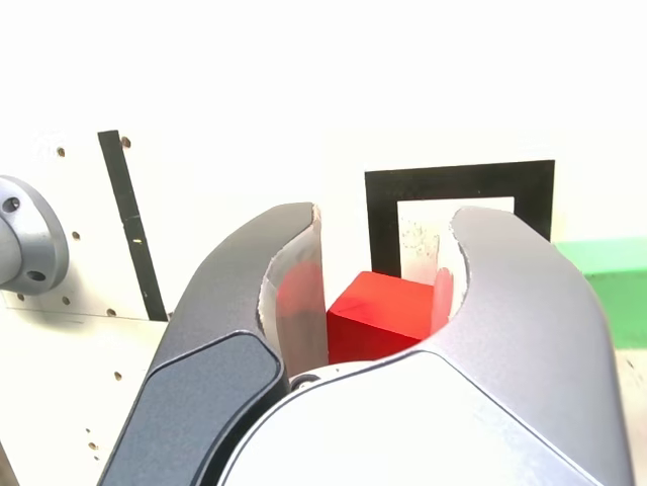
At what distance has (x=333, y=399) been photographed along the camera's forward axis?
5.8cm

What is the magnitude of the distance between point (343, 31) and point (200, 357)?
193mm

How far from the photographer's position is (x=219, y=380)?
66 mm

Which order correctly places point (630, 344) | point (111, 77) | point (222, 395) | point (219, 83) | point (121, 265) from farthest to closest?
point (121, 265) → point (111, 77) → point (219, 83) → point (630, 344) → point (222, 395)

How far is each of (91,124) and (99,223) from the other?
0.245ft

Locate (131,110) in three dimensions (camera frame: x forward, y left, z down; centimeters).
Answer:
(26.3, 12.7, -8.9)

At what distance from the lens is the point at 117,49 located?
0.827ft

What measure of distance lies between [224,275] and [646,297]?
17.9 cm

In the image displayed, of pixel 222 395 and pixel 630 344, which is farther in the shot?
pixel 630 344

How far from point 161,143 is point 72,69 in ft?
0.27

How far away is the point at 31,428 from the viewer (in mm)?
433

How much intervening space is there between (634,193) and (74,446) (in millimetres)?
531

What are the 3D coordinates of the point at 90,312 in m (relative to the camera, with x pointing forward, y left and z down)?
(0.341, 0.200, 0.060)

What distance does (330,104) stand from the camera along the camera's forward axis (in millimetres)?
221

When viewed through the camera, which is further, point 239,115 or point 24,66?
point 24,66

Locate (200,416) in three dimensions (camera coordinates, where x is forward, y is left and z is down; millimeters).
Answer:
(61, 19, 27)

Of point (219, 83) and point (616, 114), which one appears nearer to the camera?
point (616, 114)

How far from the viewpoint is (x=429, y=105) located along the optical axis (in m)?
0.20

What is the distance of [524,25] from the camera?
0.596 ft

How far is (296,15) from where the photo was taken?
0.21 m

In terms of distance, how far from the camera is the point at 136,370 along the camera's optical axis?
0.35 meters

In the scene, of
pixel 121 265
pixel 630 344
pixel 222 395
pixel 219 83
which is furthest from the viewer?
pixel 121 265

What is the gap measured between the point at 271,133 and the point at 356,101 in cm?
5.5
